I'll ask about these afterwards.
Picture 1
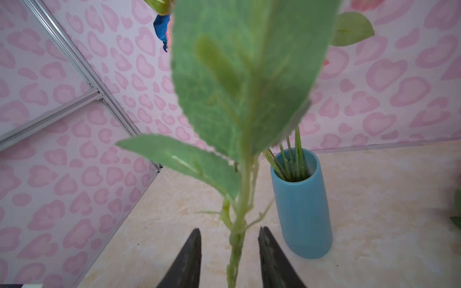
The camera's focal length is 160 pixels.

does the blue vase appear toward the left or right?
right
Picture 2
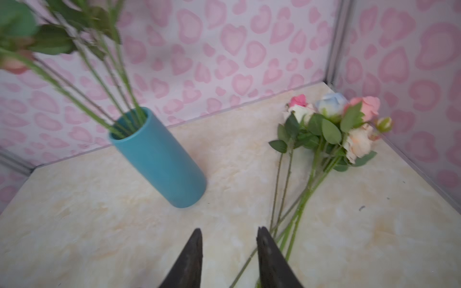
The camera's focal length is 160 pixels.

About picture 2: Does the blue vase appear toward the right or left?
left
